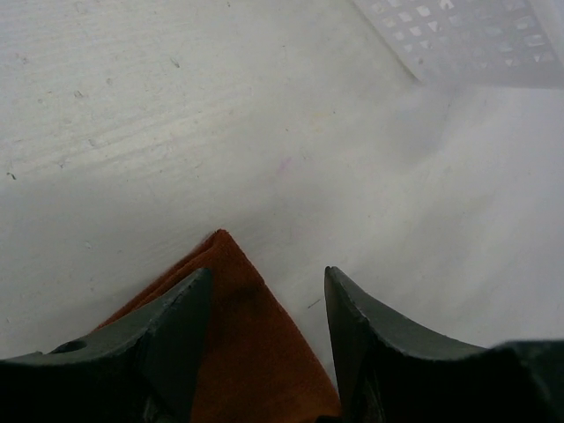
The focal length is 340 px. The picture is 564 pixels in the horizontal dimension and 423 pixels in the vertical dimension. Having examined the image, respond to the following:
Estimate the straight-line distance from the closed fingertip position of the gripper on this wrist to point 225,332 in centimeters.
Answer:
4.7

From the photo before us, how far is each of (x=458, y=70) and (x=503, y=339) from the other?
0.854 feet

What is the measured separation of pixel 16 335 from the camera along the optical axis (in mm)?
132

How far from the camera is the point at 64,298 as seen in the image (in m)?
0.140

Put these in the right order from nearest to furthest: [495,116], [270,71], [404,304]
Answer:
[270,71]
[404,304]
[495,116]

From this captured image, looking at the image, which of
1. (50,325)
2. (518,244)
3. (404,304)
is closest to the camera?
(50,325)

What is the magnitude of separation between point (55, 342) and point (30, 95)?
98 mm

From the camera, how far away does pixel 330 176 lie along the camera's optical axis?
0.678ft

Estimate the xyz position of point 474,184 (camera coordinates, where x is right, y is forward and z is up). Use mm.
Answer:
(156, 284, 25)

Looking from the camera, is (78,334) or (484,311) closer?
(78,334)

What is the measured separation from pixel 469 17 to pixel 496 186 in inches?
7.40

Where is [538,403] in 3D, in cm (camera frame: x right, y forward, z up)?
(2.3, 3.2, -1.8)

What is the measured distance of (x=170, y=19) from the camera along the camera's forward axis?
0.155 meters

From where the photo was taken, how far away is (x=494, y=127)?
11.62 inches

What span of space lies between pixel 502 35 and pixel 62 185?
0.659 ft

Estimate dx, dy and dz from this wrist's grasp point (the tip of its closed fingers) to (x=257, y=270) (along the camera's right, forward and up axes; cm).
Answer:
(-0.8, 3.6, -0.5)

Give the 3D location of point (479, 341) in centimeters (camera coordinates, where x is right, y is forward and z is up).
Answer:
(17.0, 30.0, -11.2)

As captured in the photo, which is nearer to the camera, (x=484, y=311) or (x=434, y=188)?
(x=434, y=188)

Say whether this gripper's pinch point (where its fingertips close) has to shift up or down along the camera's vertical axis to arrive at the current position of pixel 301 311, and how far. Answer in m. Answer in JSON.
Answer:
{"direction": "down", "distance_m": 0.032}

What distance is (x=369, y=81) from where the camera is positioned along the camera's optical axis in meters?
0.219

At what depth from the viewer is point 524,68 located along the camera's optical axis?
0.163 m

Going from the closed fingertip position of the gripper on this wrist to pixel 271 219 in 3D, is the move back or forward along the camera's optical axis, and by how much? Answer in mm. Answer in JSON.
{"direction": "forward", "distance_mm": 39}

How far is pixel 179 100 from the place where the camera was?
0.159 m

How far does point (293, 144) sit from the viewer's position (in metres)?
0.192

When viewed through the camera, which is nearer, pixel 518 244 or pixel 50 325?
pixel 50 325

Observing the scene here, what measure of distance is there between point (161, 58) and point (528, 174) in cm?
34.0

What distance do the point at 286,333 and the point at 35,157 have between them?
0.143 metres
